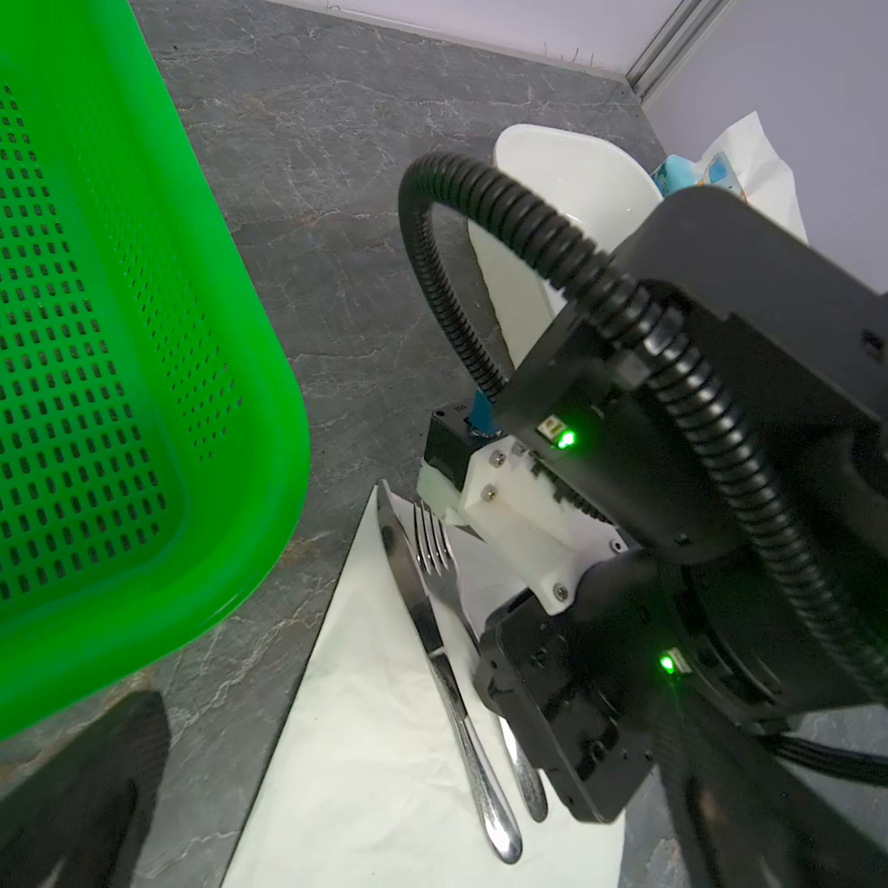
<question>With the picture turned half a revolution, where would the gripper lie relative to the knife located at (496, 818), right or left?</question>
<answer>Right.</answer>
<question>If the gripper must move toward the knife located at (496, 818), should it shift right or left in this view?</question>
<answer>Right.</answer>
